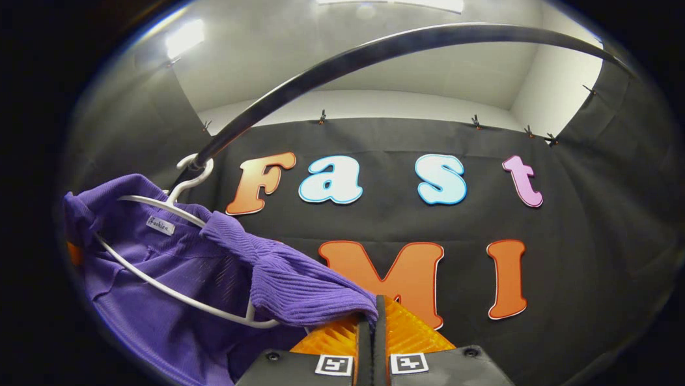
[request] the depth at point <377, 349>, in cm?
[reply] 6.5 cm
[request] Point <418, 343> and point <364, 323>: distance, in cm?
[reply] 3.2 cm
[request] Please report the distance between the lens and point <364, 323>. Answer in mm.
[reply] 90 mm
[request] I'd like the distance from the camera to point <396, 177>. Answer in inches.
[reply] 17.6 in
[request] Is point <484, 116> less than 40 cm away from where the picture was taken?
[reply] Nope
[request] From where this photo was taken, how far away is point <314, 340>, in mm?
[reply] 77 mm
